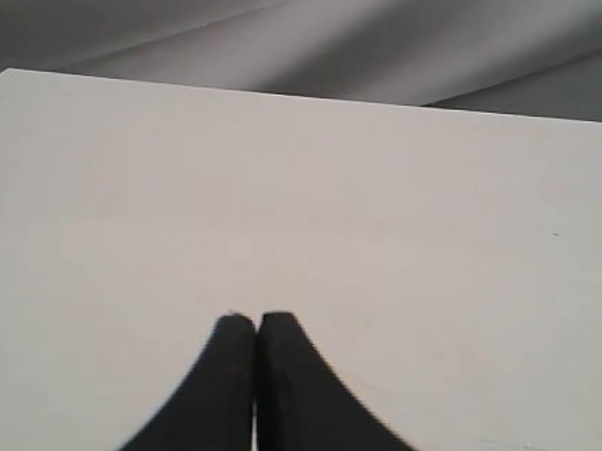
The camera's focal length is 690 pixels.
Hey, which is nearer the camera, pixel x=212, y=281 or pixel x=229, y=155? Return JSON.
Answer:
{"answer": "pixel x=212, y=281"}
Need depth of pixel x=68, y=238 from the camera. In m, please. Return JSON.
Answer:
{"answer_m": 0.486}
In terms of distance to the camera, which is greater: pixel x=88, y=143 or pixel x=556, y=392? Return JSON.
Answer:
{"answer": "pixel x=88, y=143"}
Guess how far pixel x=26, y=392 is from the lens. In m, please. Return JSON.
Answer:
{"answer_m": 0.361}
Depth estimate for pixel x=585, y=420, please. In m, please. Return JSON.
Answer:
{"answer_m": 0.365}
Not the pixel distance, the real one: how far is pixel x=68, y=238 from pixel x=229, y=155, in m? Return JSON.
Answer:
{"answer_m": 0.175}
